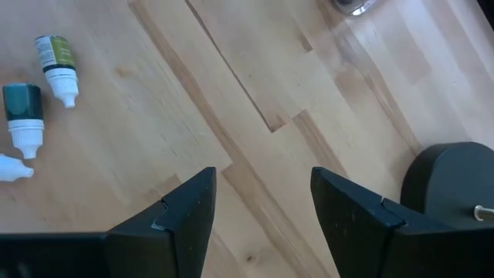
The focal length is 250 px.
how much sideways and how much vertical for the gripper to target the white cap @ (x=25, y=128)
15.1 centimetres to the left, 0.6 centimetres up

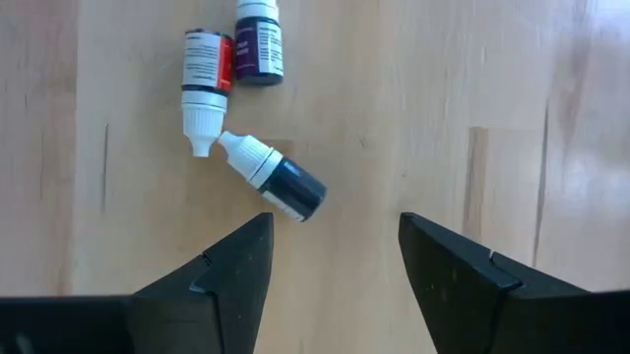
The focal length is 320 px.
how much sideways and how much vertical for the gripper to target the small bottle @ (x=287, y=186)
2.1 centimetres to the left, 0.7 centimetres up

